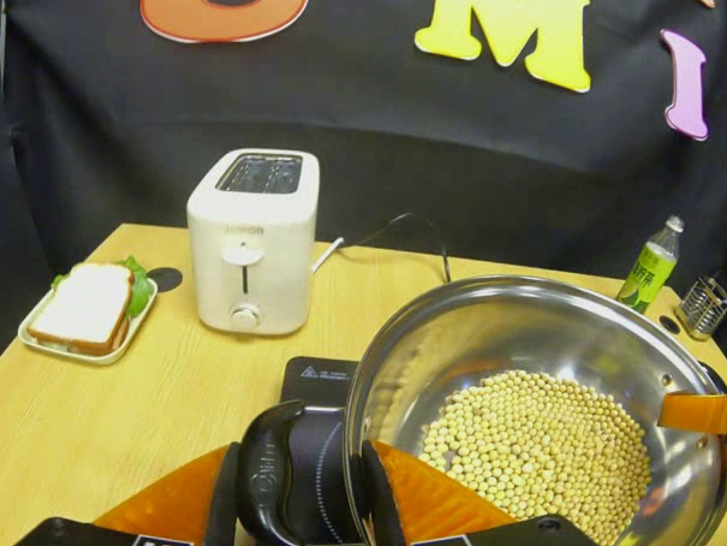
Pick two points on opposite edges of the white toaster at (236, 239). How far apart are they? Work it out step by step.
Physical span ≈ 10.4 cm
Edge pixels: (190, 235), (313, 246)
Apparent span = sqrt((313 - 190)^2 + (246 - 235)^2) = 123 px
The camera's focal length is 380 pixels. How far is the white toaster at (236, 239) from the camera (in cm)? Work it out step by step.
Distance from the camera = focal length * physical span / apparent span = 380 * 10.4 / 123 = 32.1 cm
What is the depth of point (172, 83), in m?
0.46
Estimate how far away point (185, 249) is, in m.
0.51
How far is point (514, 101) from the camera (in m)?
0.49
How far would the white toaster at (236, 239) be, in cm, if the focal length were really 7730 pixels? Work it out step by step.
Distance from the camera = focal length * physical span / apparent span = 7730 * 10.4 / 123 = 653.6 cm
